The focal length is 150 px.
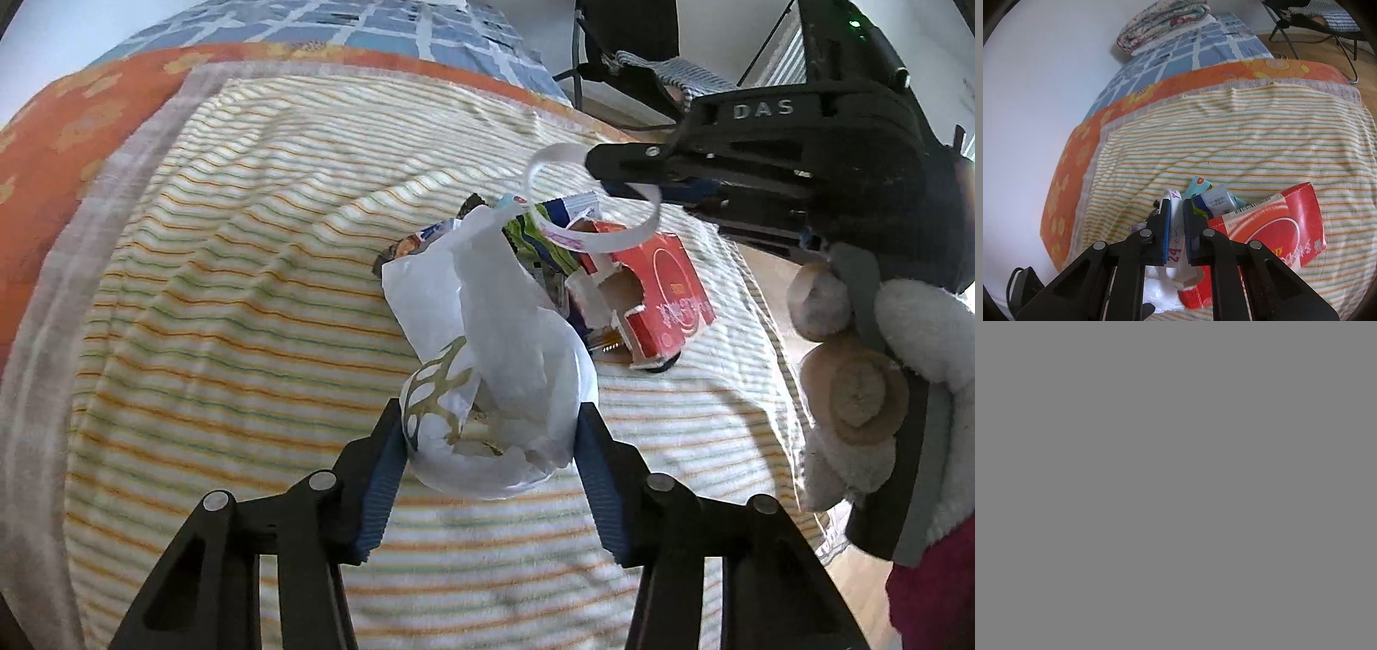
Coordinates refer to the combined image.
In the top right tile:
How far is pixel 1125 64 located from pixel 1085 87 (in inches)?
18.86

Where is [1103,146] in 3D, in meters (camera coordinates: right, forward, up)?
(-0.184, 0.350, 0.044)

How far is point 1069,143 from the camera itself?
649mm

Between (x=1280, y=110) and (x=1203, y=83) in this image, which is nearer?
(x=1280, y=110)

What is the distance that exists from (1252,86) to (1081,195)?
43.9 cm

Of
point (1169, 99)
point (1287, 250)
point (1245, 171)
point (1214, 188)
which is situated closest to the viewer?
point (1287, 250)

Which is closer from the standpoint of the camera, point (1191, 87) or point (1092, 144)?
point (1191, 87)

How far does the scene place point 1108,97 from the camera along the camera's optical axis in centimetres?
68.5

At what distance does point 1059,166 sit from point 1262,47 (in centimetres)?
97.9

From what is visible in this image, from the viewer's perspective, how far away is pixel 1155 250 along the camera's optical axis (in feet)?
0.227

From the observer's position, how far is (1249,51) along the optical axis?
1.056 ft

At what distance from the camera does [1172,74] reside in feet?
1.490

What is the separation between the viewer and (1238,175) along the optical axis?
0.169 m

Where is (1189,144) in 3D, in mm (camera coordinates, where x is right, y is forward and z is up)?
(20, 224, 29)

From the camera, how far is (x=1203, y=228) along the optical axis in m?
0.083

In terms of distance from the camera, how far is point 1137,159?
262mm

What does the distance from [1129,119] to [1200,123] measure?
0.184 m
